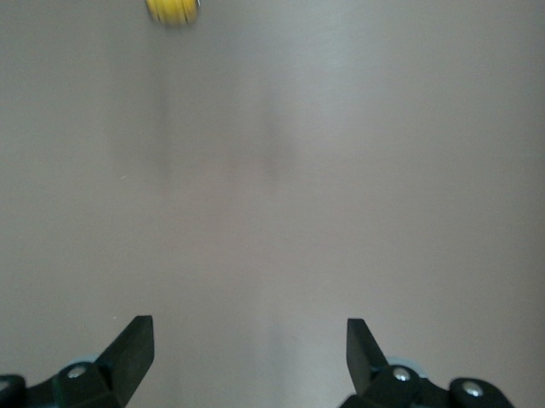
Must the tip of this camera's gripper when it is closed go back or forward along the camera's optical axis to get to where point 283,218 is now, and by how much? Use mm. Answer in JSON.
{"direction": "forward", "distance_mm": 137}

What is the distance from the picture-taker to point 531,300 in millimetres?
304

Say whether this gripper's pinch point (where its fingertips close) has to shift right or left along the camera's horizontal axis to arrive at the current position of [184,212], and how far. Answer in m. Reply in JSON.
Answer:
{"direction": "left", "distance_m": 0.071}

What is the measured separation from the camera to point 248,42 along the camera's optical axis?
0.972 ft

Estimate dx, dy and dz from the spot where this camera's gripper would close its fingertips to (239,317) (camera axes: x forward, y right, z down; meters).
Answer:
(0.138, -0.021, 0.043)

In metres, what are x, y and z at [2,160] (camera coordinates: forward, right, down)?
(0.297, -0.248, -0.041)

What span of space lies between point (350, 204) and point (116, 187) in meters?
0.214

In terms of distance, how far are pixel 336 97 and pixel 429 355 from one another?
0.254 metres

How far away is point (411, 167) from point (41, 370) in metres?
0.387

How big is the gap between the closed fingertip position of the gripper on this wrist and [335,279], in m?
0.154

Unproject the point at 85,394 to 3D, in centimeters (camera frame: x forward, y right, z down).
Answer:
(9.6, -5.5, 5.6)

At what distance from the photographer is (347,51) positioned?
29.7cm

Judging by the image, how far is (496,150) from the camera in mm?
300

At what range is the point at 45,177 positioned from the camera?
0.976 ft

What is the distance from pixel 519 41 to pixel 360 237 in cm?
23.1

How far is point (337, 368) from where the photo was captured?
11.96 inches

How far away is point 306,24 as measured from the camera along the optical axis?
29.6 cm

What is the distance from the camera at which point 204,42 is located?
29.6 cm

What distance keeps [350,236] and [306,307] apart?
0.077m

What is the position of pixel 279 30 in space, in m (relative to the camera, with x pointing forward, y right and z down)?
(0.296, 0.005, -0.159)

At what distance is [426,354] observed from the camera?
0.304 metres

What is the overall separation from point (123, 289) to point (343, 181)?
224mm
